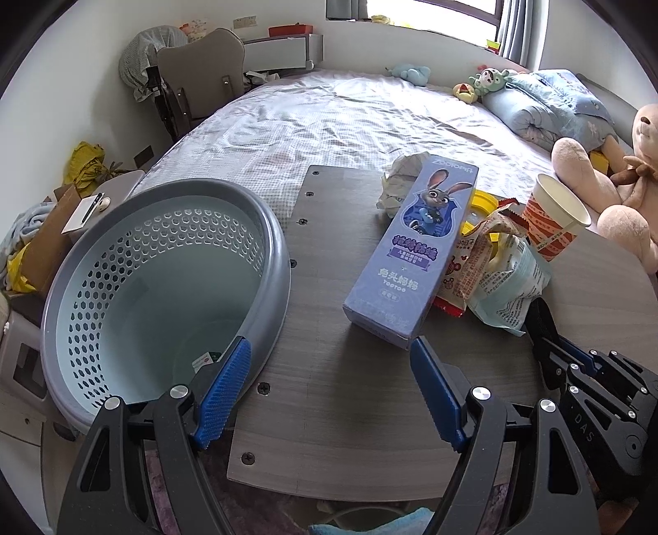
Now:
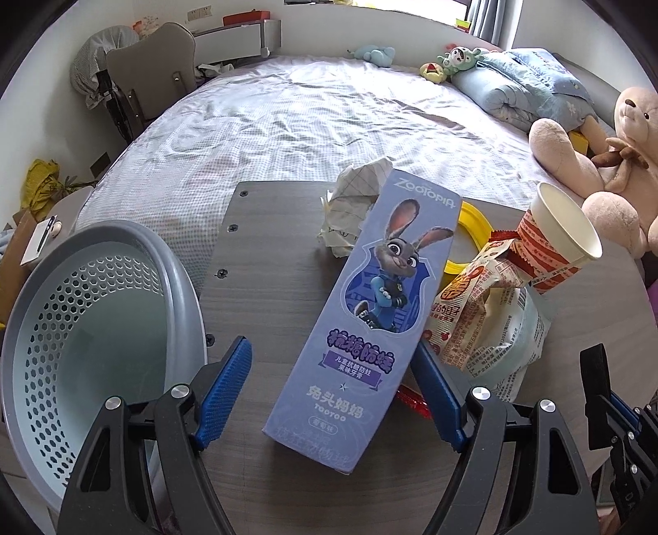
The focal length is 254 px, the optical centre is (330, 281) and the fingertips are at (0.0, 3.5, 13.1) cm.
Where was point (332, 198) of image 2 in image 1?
[389, 175]
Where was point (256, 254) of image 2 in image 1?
[328, 212]
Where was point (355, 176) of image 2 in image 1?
[407, 161]
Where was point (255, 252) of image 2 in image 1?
[328, 211]
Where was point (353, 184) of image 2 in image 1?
[405, 167]
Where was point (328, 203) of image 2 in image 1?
[386, 179]
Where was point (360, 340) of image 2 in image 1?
[414, 240]
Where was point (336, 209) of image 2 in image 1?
[393, 183]
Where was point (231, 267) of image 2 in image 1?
[309, 220]
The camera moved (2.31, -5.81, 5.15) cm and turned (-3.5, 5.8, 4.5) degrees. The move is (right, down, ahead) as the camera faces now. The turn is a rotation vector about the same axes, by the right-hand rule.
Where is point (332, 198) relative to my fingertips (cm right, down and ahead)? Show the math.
Same point in image 1: (389, 175)
Lens distortion: too large to triangulate
Estimated depth ≈ 16.4 cm
Right of the camera ≈ 0.1 cm
Down from the camera ≈ -5.6 cm
From the fingertips = (right, down, depth) - fingertips = (0.1, -5.6, 16.4) - (0.0, 3.5, 13.1) = (0.1, -9.1, 3.3) cm
If I closed now, would that point be between the fingertips? no
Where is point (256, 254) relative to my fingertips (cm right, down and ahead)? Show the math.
Same point in image 1: (328, 212)
Lens distortion: small
Corrected for the turn = (328, 212) rotated by (3.5, -5.8, -4.5) degrees = (296, 196)
Disparity in y = 196 - 254 = -58 px
Pixels from centre = 196 - 281 = -85 px
Depth = (focal length · move down - pixels from centre · move ahead) / disparity = (254 · (-5.81) - (-85) · 5.15) / (-58) = (-1475.74 - (-437.75)) / (-58) = -1037.99 / (-58) = 17.9 cm
Right of the camera ≈ -5.4 cm
Down from the camera ≈ -2.0 cm
From the fingertips = (right, down, depth) - fingertips = (-5.4, -2.0, 17.9) - (0.0, 3.5, 13.1) = (-5.4, -5.5, 4.8) cm
If I closed now, would that point be between the fingertips? no
